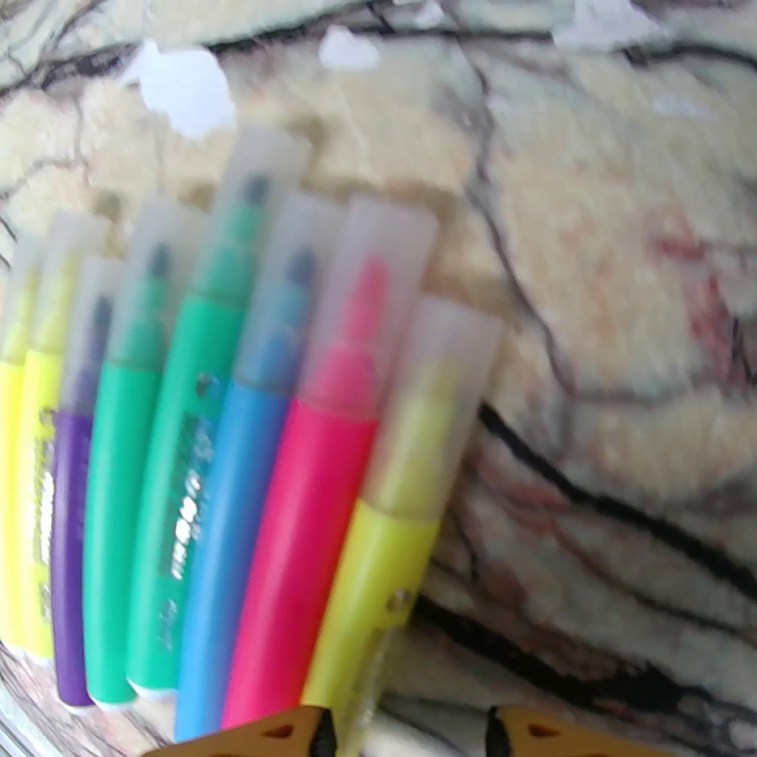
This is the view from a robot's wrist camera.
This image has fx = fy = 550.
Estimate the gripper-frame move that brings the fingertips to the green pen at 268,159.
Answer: Left by 3.2 cm, up by 8.6 cm, forward by 5.6 cm
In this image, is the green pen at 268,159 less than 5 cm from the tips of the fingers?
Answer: No
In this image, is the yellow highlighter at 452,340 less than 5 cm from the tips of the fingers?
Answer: No
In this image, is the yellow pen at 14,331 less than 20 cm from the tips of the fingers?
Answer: Yes
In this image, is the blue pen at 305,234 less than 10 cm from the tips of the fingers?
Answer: Yes
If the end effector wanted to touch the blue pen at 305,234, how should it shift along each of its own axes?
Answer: Left by 2.2 cm, up by 7.2 cm, forward by 4.0 cm
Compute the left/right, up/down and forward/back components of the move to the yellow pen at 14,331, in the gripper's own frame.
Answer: Left by 10.9 cm, up by 5.3 cm, forward by 5.4 cm
